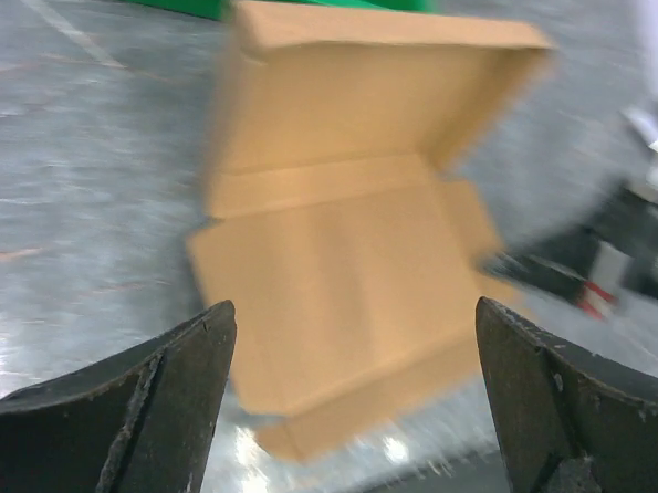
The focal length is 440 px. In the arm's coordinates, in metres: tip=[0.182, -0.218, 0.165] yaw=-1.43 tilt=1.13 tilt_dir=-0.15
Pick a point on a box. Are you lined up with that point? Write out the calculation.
Box: at (340, 250)
Spot straight below the gripper: (245, 323)
Offset right in the image ≈ 0.063 m
Offset up in the image ≈ 0.051 m
Image right, in the arm's axes = (cos(yaw), sin(yaw)) = (cos(-1.43), sin(-1.43)) = (0.140, -0.990)
Image up, in the arm's axes = (-sin(yaw), cos(yaw)) = (0.990, 0.140)
Move = offset right × image right + offset up × image up = 0.063 × (0.140, -0.990) + 0.051 × (0.990, 0.140) = (0.059, -0.055) m
Goal = tip + move = (0.182, -0.218) + (0.059, -0.055) = (0.241, -0.273) m
Distance to move = √(0.059² + (-0.055)²) = 0.081 m
Lined up (within 0.02 m)? 0.081 ≥ 0.02, so no
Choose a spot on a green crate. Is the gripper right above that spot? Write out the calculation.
Green crate: at (207, 6)
Spot straight below the gripper: (245, 323)
Offset right in the image ≈ -0.032 m
Offset up in the image ≈ 0.206 m
Image right, in the arm's axes = (cos(yaw), sin(yaw)) = (cos(-1.43), sin(-1.43)) = (0.140, -0.990)
Image up, in the arm's axes = (-sin(yaw), cos(yaw)) = (0.990, 0.140)
Move = offset right × image right + offset up × image up = -0.032 × (0.140, -0.990) + 0.206 × (0.990, 0.140) = (0.199, 0.061) m
Goal = tip + move = (0.182, -0.218) + (0.199, 0.061) = (0.381, -0.157) m
Distance to move = √(0.199² + 0.061²) = 0.208 m
Lined up (within 0.02 m)? 0.208 ≥ 0.02, so no
